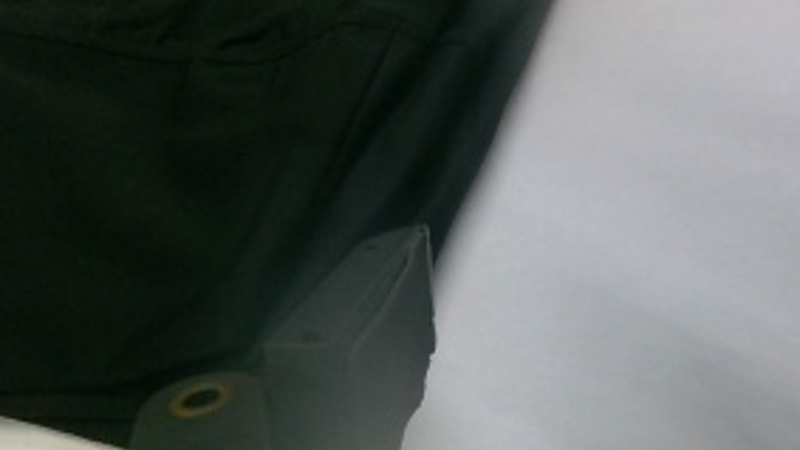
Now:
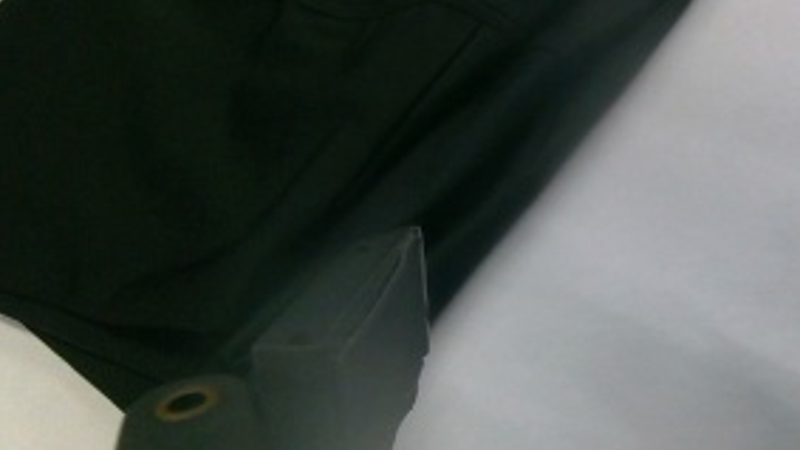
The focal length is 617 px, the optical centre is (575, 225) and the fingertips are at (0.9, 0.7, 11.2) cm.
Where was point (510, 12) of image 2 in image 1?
[415, 18]
